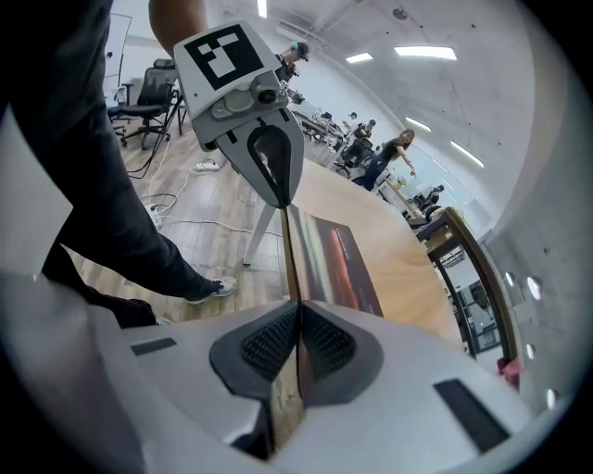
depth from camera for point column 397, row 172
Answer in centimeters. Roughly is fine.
410

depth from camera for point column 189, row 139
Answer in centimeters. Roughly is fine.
137

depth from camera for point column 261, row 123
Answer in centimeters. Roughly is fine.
12

